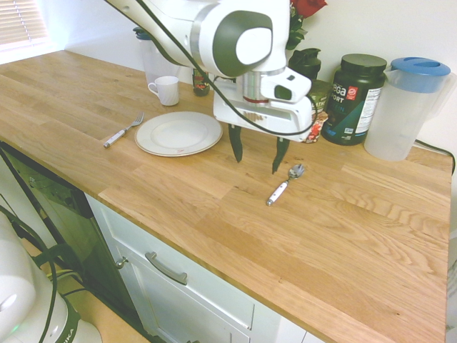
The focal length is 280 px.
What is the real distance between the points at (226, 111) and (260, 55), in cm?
18.2
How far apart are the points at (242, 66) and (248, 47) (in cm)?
2.5
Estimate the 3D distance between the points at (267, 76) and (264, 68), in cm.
1.4
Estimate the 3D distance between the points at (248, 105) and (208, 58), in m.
0.17
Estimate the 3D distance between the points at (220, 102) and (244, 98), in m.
0.06
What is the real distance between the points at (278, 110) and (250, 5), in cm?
18.0
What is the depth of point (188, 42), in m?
0.39
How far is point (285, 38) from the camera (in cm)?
43.7
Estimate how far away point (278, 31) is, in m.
0.42
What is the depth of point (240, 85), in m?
0.49
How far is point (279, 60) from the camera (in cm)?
45.3
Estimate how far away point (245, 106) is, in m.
0.53
